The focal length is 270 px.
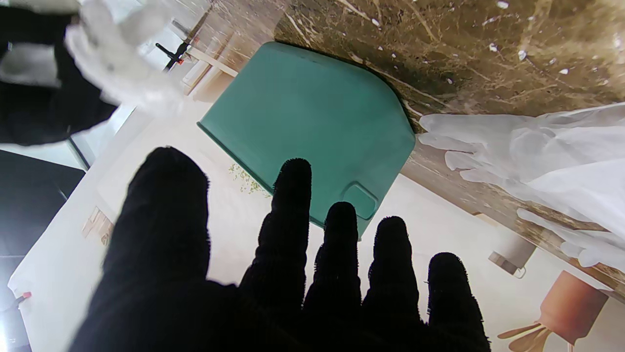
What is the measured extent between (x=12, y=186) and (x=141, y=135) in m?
2.37

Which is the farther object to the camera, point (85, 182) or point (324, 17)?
point (85, 182)

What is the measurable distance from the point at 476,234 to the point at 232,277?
0.60m

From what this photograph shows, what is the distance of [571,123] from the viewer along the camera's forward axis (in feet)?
0.45

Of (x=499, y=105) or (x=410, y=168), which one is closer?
(x=499, y=105)

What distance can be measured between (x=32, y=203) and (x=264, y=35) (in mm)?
3301

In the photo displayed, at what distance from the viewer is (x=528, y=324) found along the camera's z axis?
0.46m

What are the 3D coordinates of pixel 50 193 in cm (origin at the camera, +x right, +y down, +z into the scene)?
(-254.4, 12.4, 251.4)

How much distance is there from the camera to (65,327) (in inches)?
32.32

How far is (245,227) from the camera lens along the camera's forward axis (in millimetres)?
745

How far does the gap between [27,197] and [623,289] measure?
144.04 inches

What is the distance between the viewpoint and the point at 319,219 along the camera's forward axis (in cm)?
24.0

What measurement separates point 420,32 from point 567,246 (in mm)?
331

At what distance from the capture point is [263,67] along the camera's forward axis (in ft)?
1.05

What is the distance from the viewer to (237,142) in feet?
0.92

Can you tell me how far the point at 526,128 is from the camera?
0.517 feet

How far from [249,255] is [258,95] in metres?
0.52

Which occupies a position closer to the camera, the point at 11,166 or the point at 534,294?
the point at 534,294

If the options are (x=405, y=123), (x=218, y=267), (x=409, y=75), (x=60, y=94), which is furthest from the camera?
(x=218, y=267)

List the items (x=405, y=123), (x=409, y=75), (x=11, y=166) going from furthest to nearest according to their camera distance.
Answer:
(x=11, y=166) > (x=405, y=123) > (x=409, y=75)

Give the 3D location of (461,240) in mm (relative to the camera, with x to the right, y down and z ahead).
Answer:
(293, 121, 537)

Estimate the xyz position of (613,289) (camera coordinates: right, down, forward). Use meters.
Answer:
(0.444, 0.163, 0.387)

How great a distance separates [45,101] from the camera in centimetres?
17.2
